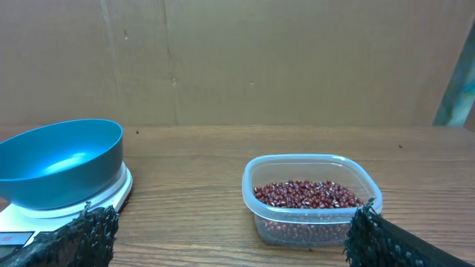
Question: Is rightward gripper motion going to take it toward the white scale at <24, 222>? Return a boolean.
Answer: False

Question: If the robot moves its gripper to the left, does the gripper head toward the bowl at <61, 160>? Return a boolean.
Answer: True

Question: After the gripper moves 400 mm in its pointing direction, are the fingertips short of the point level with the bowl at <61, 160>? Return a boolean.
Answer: False

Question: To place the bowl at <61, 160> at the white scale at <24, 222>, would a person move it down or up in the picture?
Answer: down

